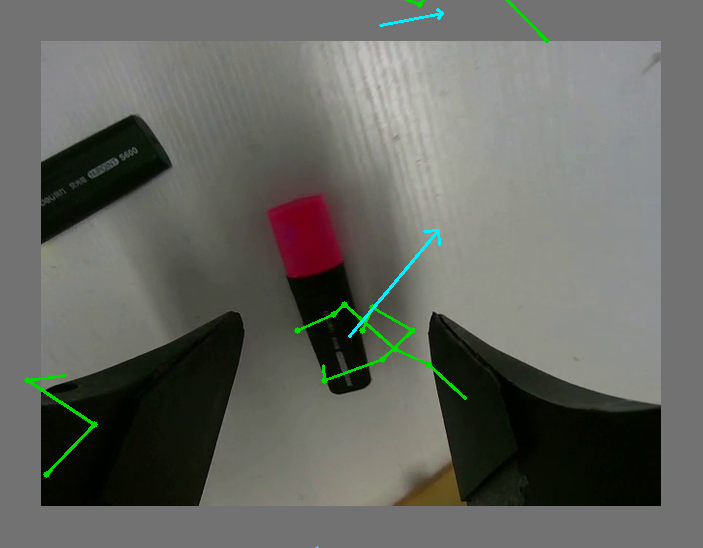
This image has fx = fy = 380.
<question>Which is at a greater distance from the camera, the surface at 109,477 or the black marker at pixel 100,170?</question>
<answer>the black marker at pixel 100,170</answer>
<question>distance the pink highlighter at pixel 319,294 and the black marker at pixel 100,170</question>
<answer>about 0.104 metres</answer>
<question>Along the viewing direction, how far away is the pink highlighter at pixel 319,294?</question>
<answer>about 0.176 metres</answer>
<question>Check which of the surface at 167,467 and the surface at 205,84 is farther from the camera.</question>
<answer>the surface at 205,84</answer>
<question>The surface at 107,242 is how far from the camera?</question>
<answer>about 0.178 metres</answer>
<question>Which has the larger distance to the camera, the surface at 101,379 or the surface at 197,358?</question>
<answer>the surface at 197,358</answer>
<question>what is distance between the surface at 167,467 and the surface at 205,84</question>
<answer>about 0.142 metres</answer>
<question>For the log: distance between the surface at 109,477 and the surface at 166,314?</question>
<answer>about 0.135 metres</answer>
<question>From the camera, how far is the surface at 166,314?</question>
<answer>about 0.193 metres</answer>
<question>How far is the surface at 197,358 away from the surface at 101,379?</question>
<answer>about 0.026 metres</answer>
